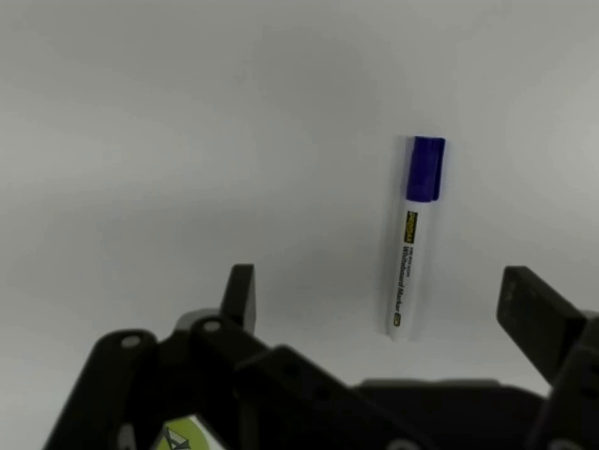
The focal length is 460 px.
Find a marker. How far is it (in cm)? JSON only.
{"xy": [423, 183], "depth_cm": 27.2}
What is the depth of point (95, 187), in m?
0.287
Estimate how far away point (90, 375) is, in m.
0.096
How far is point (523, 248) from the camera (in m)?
0.293
